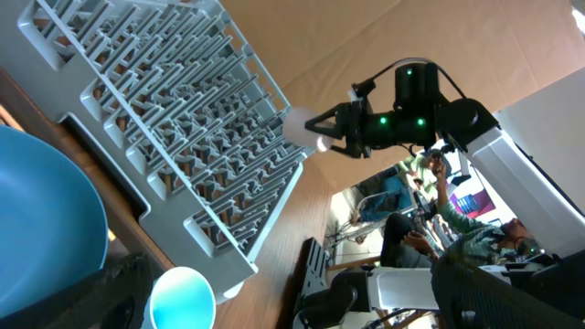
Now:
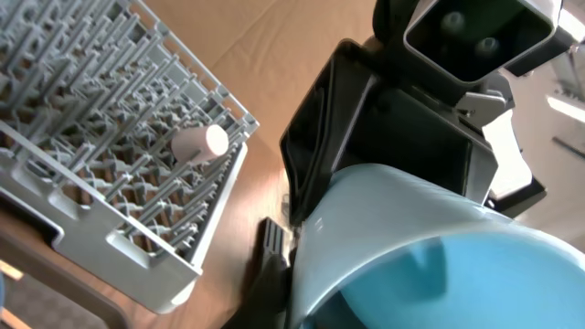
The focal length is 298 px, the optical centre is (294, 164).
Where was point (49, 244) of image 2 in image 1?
[137, 218]
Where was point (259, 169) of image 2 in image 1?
[310, 190]
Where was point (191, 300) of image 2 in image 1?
[237, 298]
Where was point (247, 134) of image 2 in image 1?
[305, 155]
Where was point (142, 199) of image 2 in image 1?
[210, 196]
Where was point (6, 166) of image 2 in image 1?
[124, 145]
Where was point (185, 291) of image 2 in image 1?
[236, 287]
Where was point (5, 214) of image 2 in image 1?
[110, 185]
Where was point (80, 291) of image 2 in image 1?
[154, 264]
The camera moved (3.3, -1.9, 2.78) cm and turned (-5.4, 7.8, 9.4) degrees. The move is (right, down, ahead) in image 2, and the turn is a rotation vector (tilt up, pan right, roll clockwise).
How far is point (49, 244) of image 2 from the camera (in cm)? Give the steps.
Same point in image 1: (137, 218)
Lens distortion: small
Corrected for the turn = (137, 218) rotated by (5.4, -7.8, -9.4) degrees = (94, 223)
Parallax in x = 94 - 49 = 45 px
Pixels from centre = 94 - 294 = -200 px
Depth = (focal length × move right - pixels from centre × move ahead) / parallax = (298 × 3.3 - (-200) × 2.78) / 45 = (983.4 - (-556)) / 45 = 1539.4 / 45 = 34.2 cm
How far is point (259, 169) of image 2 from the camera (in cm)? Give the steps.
Same point in image 1: (310, 190)
Lens distortion: small
Corrected for the turn = (310, 190) rotated by (5.4, -7.8, -9.4) degrees = (271, 162)
Parallax in x = 271 - 259 = 12 px
Pixels from centre = 271 - 294 = -23 px
Depth = (focal length × move right - pixels from centre × move ahead) / parallax = (298 × 3.3 - (-23) × 2.78) / 12 = (983.4 - (-63.94)) / 12 = 1047.34 / 12 = 87.3 cm
